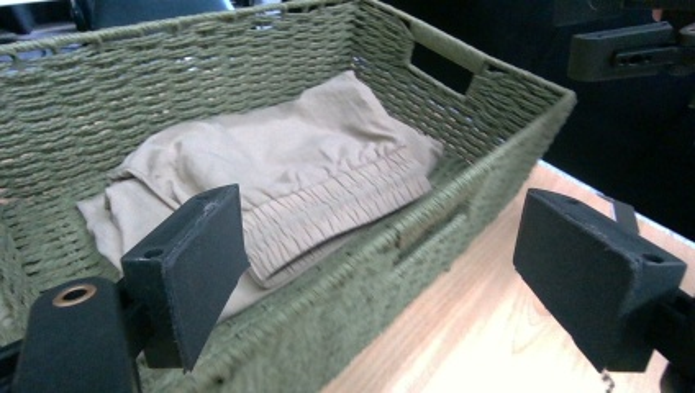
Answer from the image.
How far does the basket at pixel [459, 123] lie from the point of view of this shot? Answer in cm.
It's 37.2 centimetres away.
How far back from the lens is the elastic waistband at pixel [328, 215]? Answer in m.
Looks like 0.266 metres.
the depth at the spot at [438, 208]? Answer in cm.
The depth is 18.1 centimetres.
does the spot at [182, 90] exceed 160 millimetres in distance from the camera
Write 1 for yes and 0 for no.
1
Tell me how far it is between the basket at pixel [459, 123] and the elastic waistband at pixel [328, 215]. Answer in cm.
About 19.2 centimetres.
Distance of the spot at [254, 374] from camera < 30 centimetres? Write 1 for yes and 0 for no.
1
